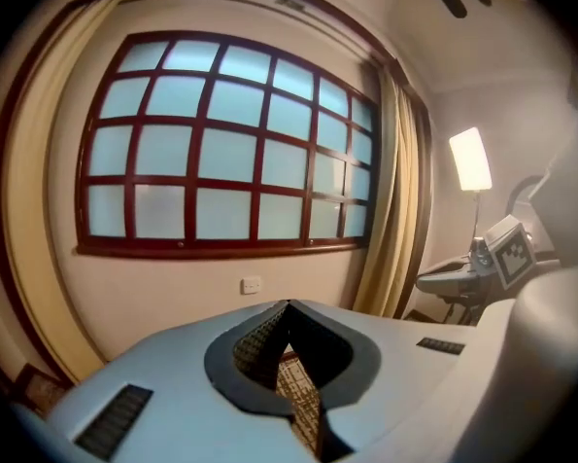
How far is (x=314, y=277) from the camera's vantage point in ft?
2.882

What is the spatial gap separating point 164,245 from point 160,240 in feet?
0.091

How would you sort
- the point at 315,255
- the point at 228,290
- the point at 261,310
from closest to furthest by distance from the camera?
the point at 261,310 < the point at 228,290 < the point at 315,255

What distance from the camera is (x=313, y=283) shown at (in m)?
0.888

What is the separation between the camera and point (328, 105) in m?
0.678

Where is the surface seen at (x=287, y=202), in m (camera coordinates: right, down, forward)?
(-0.010, -0.142, 0.712)

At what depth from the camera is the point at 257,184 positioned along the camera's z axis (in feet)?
2.070

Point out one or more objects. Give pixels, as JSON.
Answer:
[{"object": "window", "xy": [222, 146]}, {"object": "floor lamp", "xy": [470, 159]}]

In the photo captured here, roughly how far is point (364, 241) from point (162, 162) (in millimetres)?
1271

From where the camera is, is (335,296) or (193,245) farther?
(335,296)

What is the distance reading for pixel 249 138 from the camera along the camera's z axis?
56.7 centimetres

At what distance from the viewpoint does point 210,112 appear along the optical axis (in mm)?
469

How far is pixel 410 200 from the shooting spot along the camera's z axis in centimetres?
92.7

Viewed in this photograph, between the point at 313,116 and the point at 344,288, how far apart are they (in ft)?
3.819

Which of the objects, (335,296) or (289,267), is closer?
(289,267)

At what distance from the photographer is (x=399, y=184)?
0.785 metres

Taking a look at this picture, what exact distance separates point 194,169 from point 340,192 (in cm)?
77.6

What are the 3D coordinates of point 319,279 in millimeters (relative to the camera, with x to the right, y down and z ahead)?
(191, 308, 900)
